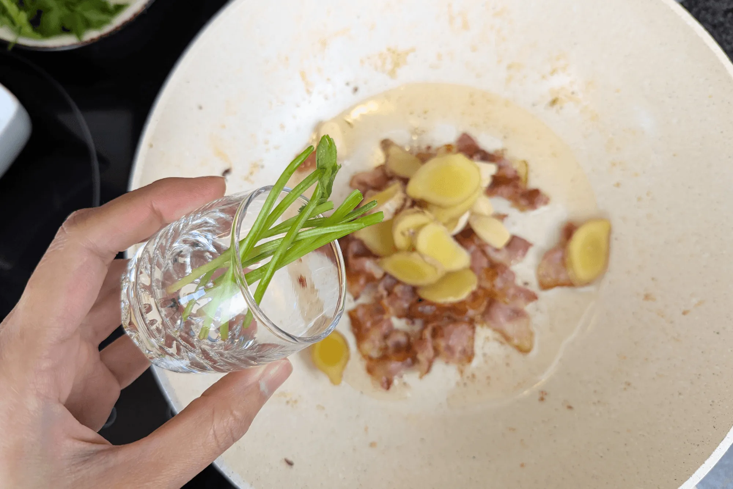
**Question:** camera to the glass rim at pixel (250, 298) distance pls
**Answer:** ~17.5 centimeters

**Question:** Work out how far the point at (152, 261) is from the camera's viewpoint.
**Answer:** ~21.6 centimeters

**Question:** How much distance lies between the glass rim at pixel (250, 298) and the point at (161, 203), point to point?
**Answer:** ~9.7 centimeters

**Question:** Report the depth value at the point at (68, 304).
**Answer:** ~21.9 centimeters

